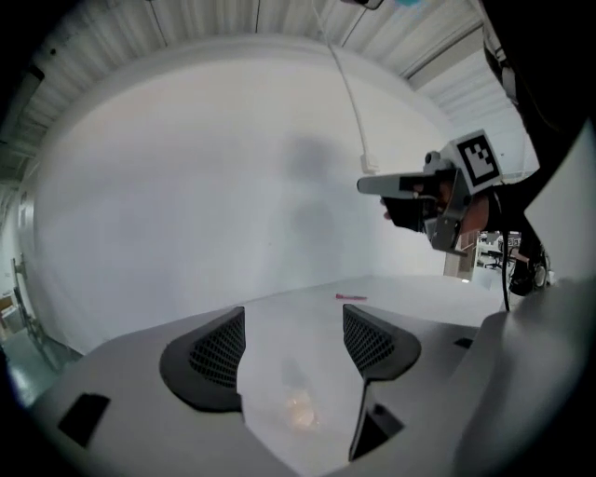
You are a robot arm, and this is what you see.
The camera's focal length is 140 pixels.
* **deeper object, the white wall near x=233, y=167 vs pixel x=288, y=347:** The white wall near x=233, y=167
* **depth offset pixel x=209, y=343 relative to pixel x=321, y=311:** -376 mm
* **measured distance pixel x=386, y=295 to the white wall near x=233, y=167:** 780 mm
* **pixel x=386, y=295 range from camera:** 468 mm
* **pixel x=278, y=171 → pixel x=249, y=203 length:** 175 mm
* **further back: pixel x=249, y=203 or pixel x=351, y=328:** Pixel x=249, y=203
